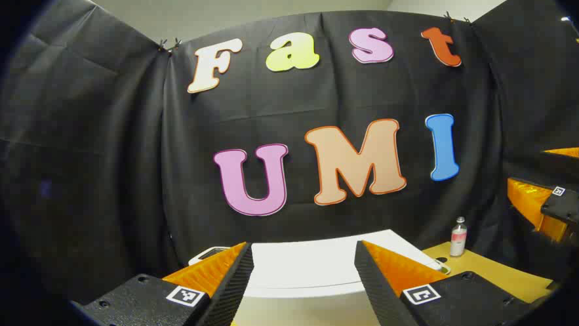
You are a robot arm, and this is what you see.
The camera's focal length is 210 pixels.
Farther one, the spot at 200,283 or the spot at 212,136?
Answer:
spot at 212,136
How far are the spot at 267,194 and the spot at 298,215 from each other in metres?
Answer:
0.141
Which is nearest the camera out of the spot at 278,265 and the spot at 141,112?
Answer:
spot at 278,265
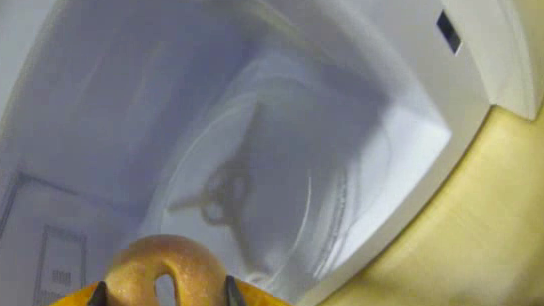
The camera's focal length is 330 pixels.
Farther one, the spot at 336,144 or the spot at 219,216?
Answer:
spot at 219,216
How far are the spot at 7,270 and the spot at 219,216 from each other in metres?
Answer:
0.178
